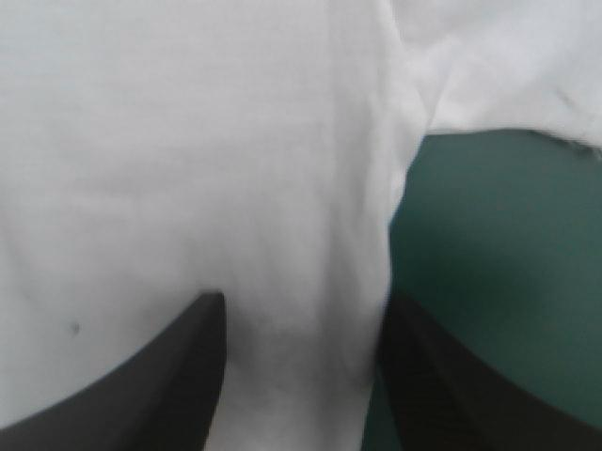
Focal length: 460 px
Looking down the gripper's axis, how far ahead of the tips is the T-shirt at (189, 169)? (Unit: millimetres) 16 mm along the approach axis.
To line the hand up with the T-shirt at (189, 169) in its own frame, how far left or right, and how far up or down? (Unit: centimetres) You'd move 3.1 cm left and 3.8 cm up.
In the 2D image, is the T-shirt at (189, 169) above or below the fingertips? The T-shirt at (189, 169) appears above the fingertips in the 2D image.
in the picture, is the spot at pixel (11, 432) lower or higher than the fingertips The spot at pixel (11, 432) is lower in the picture.
